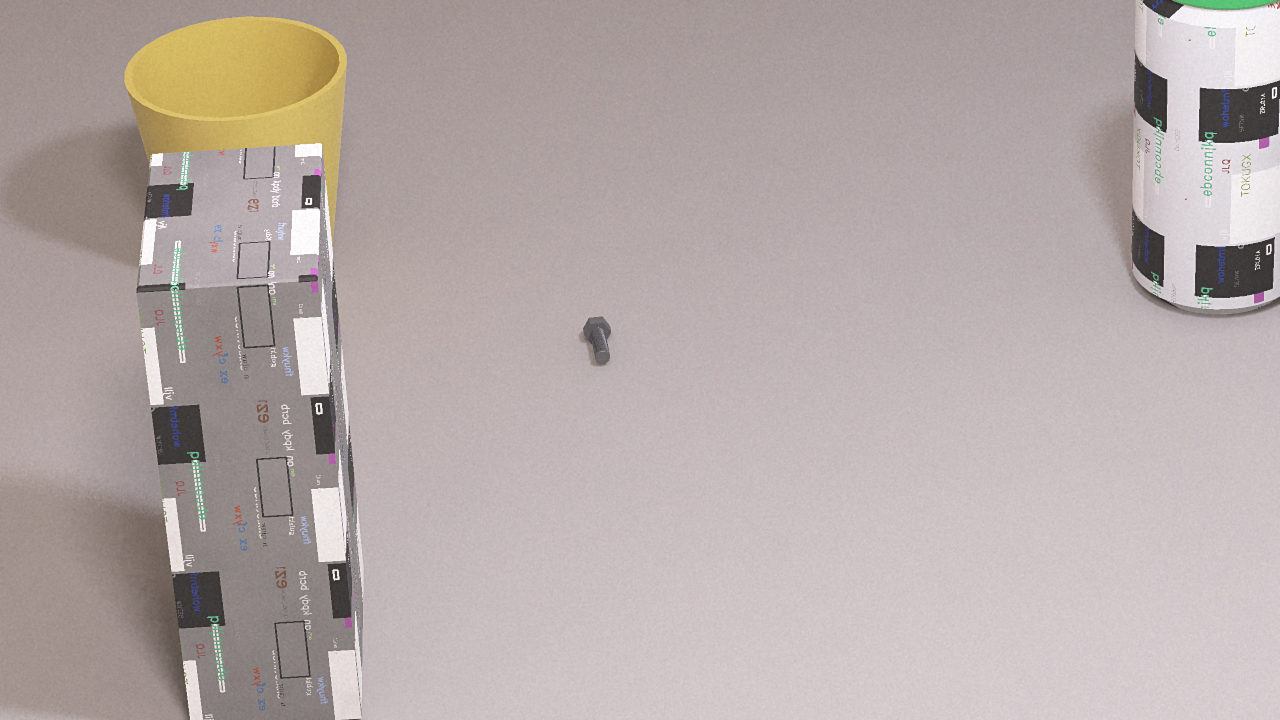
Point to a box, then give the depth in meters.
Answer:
(253, 432), 1.419 meters

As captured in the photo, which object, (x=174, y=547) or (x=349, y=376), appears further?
(x=349, y=376)

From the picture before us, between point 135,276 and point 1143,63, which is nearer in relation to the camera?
point 1143,63

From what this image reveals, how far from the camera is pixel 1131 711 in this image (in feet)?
4.811

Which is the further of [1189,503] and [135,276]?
[135,276]

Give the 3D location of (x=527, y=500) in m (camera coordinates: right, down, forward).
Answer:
(-0.042, 0.052, 1.595)

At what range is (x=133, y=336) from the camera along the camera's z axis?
170.9cm

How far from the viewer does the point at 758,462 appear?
5.281 feet

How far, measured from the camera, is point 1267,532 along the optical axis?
1.554m

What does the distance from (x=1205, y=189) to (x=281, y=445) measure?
0.416 meters

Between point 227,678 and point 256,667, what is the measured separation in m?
0.011

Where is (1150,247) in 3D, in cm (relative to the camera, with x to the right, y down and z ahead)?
(20.0, -4.4, 168.0)

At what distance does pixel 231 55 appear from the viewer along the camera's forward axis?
175.2 cm

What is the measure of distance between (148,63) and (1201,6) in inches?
16.75

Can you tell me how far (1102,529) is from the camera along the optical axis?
1561mm

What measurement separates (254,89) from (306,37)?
35mm

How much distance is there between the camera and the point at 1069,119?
182.6 centimetres

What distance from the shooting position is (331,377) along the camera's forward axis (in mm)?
1434
